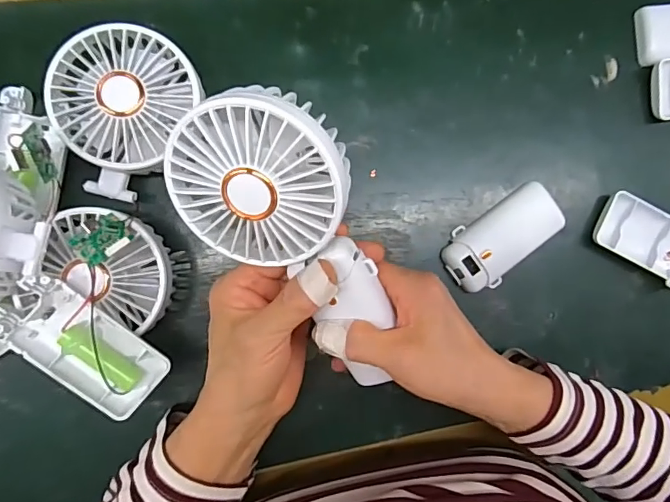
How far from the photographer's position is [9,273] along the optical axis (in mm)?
286

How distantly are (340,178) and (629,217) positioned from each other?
0.256m

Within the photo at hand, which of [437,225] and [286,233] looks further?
[437,225]

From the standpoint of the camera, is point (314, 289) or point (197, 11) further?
point (197, 11)

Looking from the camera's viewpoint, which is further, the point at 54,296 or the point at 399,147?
the point at 399,147

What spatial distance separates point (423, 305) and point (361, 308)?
0.034 m

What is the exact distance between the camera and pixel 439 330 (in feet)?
0.849

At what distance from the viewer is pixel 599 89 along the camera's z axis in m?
0.363

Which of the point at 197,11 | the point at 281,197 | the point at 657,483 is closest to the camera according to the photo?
the point at 281,197

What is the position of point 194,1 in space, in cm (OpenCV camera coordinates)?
(-9.4, -17.2, 35.3)

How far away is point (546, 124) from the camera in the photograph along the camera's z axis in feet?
1.192

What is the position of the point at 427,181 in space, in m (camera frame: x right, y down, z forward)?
(0.070, -0.051, 0.358)

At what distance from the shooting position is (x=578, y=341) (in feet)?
1.191

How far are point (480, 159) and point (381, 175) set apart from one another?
77 mm

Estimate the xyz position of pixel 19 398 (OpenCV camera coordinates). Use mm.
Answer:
(-211, 101, 359)

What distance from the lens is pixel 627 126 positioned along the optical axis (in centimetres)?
36.5

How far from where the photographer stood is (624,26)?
364 millimetres

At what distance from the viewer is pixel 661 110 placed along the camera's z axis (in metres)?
0.355

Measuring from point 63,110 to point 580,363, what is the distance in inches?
15.62

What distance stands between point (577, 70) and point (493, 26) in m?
0.074

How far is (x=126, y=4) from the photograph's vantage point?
1.160 ft

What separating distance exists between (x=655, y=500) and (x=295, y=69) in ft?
1.211

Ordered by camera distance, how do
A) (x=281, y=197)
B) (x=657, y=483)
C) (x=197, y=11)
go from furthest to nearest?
(x=197, y=11), (x=657, y=483), (x=281, y=197)
